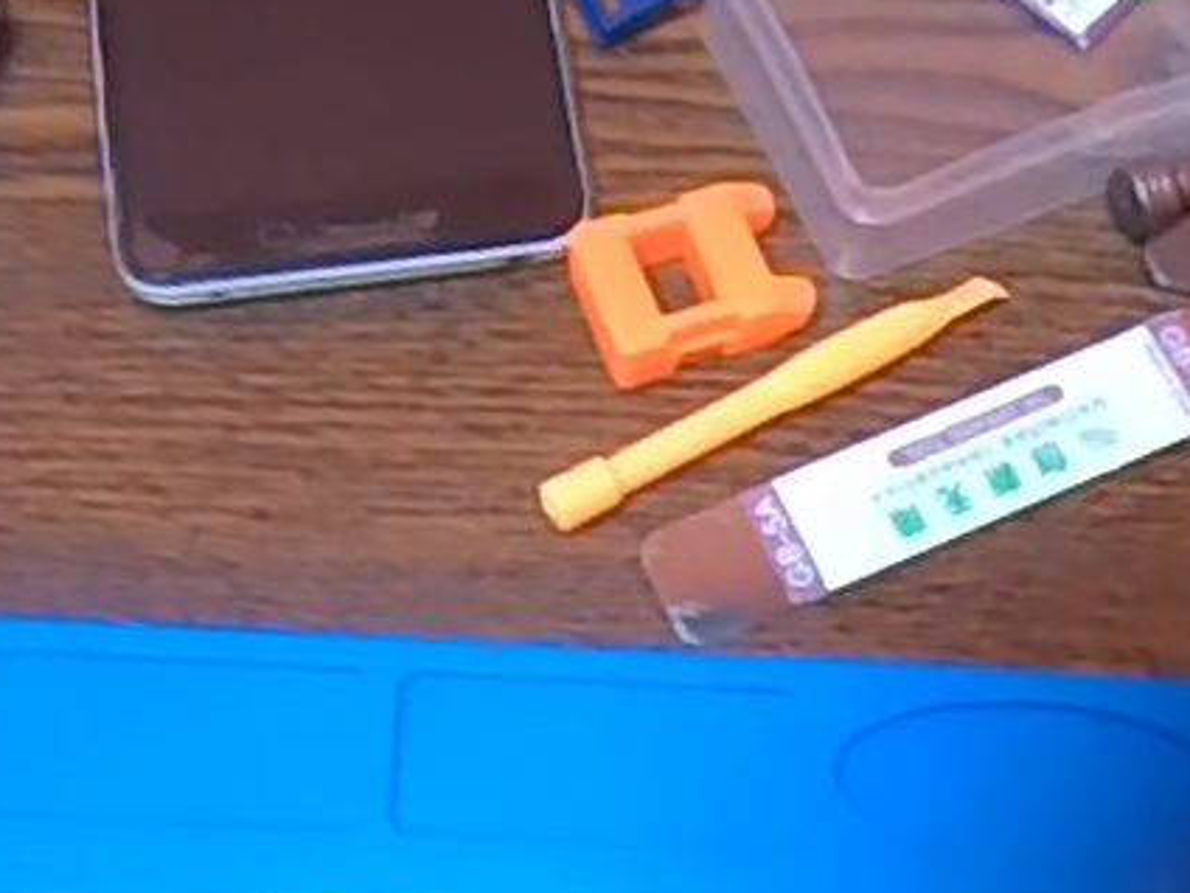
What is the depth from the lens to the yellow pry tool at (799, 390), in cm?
29.3
